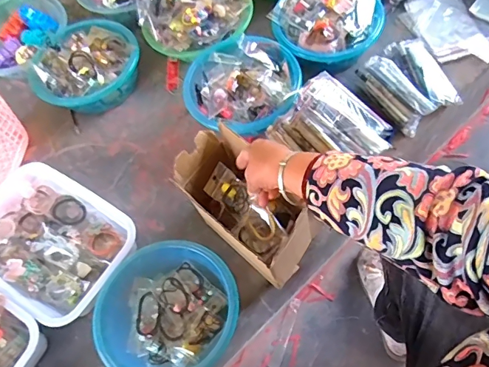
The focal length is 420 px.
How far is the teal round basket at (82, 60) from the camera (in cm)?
90.5
